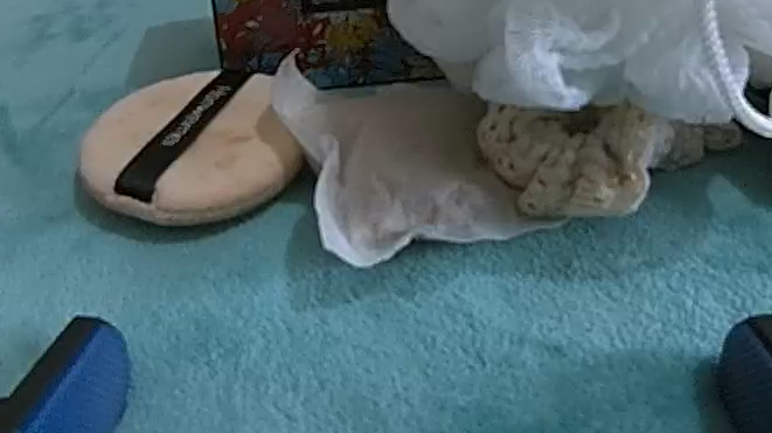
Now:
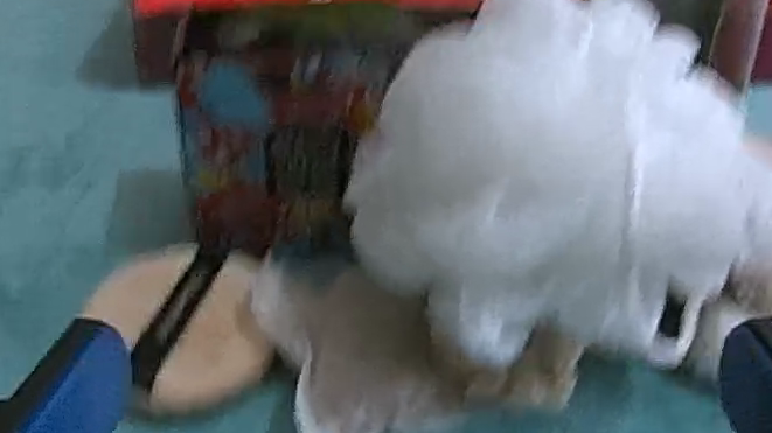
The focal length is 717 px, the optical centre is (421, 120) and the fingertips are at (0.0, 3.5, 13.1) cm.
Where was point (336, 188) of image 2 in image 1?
out of view
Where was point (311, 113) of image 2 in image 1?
out of view
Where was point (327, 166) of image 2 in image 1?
out of view
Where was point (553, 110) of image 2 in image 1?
out of view
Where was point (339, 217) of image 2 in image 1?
[377, 23]
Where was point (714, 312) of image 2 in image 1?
out of view
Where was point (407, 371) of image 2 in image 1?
[451, 172]
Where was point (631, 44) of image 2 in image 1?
out of view
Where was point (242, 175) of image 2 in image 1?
out of view
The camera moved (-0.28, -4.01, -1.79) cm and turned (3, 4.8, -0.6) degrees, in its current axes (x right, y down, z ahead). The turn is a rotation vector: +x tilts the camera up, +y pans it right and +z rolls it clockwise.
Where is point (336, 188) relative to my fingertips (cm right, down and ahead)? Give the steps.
In image 1: out of view, so can't triangulate
Depth by eye ≈ 20.0 cm
Right of the camera = (x - centre x) × depth / focal length = (336 - 421) × 20.0 / 717 = -2.4 cm
Down from the camera = (y - centre y) × depth / focal length = (188 - 120) × 20.0 / 717 = 1.9 cm
Offset = (right, down, depth) - fingertips = (-2.4, 1.9, 20.0) - (0.0, 3.5, 13.1) = (-2.4, -1.6, 6.9) cm
Would closing now pinch that exact spot? no
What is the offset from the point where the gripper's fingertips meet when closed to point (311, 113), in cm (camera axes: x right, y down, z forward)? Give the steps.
In image 1: out of view, so can't triangulate
Depth by eye ≈ 18.7 cm
Right of the camera = (x - centre x) × depth / focal length = (311 - 421) × 18.7 / 717 = -2.9 cm
Down from the camera = (y - centre y) × depth / focal length = (113 - 120) × 18.7 / 717 = -0.2 cm
Offset = (right, down, depth) - fingertips = (-2.9, -0.2, 18.7) - (0.0, 3.5, 13.1) = (-2.9, -3.7, 5.6) cm
Would closing now pinch that exact spot? no
